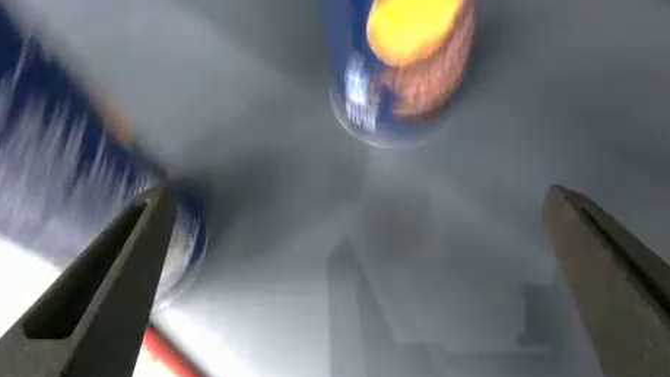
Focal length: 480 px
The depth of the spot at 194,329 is 20.1 cm.
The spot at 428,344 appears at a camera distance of 18.7 cm.
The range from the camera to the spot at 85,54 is 28.4 cm.
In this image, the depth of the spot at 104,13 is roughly 29.7 cm.
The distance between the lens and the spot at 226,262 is 21.0 cm.
